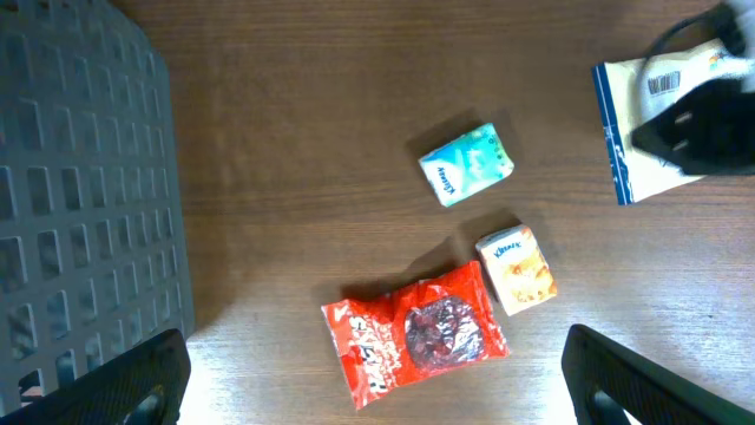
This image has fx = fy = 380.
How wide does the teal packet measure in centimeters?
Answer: 5.2
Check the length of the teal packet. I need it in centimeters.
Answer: 7.5
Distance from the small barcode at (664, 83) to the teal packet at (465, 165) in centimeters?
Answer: 19.9
